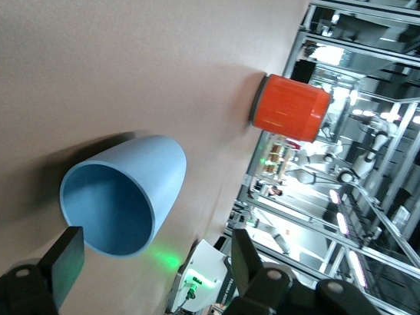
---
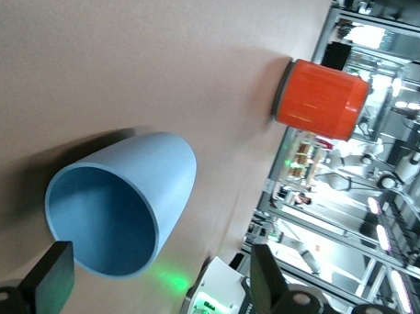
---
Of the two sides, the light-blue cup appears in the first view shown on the left.
